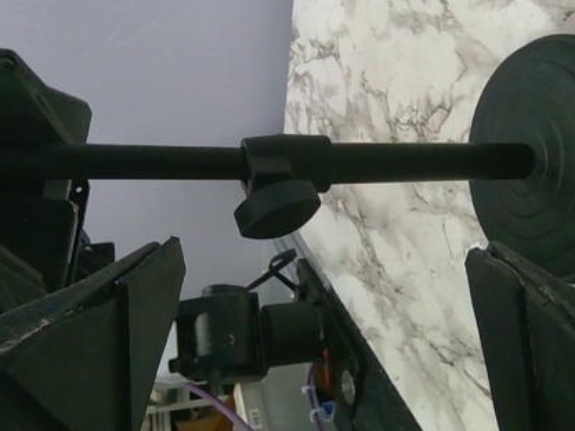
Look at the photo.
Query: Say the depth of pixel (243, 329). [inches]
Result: It's about 20.4 in away.
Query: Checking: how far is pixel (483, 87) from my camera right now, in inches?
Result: 11.5 in from the camera.
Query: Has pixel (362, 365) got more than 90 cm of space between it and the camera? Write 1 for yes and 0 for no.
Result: 0
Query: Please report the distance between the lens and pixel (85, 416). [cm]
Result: Close to 10.2 cm.
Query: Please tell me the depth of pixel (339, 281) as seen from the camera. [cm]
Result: Roughly 53.6 cm.
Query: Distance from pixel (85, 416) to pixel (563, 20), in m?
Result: My estimate is 0.241 m.
